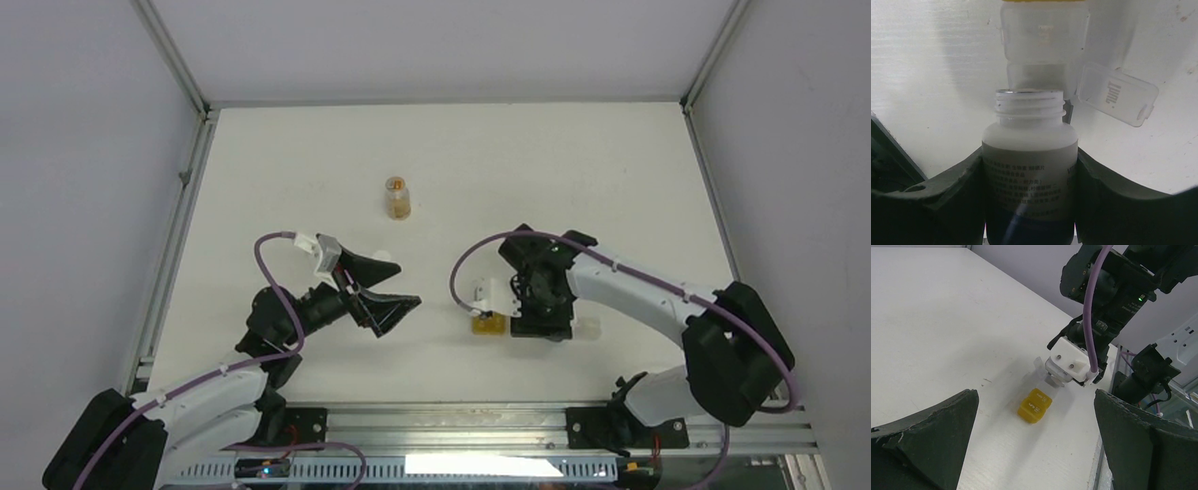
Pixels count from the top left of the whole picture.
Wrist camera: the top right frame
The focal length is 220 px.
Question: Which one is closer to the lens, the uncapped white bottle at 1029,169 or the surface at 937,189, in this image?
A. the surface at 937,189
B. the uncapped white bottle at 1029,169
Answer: A

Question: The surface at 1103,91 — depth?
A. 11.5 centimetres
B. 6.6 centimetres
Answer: A

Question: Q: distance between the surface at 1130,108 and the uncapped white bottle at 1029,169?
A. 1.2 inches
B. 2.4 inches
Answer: B

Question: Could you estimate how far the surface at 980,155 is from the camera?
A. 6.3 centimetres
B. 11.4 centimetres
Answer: B

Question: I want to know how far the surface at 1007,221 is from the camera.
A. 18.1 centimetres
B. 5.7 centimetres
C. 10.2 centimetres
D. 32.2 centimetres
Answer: C

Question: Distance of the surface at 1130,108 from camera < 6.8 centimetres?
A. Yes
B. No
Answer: B

